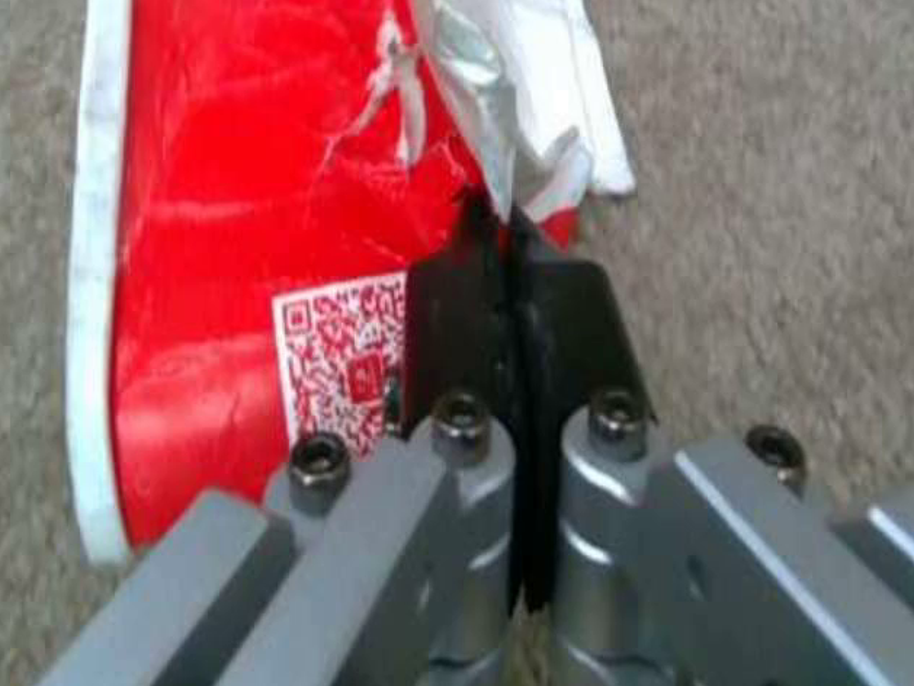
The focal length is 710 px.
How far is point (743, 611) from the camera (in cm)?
7.2
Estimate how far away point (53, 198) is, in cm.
17.0
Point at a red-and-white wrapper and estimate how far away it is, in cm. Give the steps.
Pixel: (339, 35)
Edge pixels: (79, 139), (621, 139)
Size in the image = 621 - 79 = 542 px
True size ≈ 10.9 cm
Depth = focal length * true size / size in the image = 710 * 10.9 / 542 = 14.3 cm
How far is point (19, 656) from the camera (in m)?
0.126
